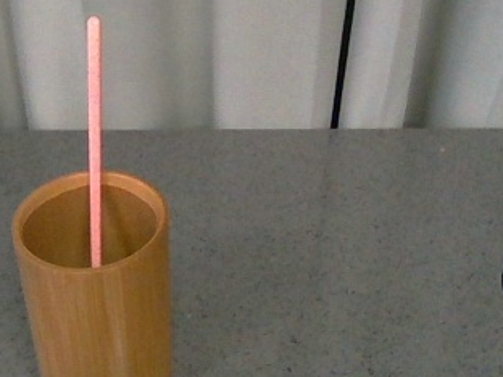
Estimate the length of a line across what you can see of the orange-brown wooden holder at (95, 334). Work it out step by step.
Real size: about 7.5 cm
Opposite edges: (26, 302), (169, 299)
Size in pixels = sqrt((169 - 26)^2 + (302 - 299)^2) = 143 px
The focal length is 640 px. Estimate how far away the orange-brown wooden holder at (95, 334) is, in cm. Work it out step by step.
Depth = focal length * real size / size in pixels = 640 * 7.5 / 143 = 33.6 cm
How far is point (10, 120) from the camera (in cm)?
69.1
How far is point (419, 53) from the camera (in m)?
0.64
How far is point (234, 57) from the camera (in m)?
0.61
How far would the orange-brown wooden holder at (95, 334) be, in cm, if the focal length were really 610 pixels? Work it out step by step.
Depth = focal length * real size / size in pixels = 610 * 7.5 / 143 = 32.0 cm
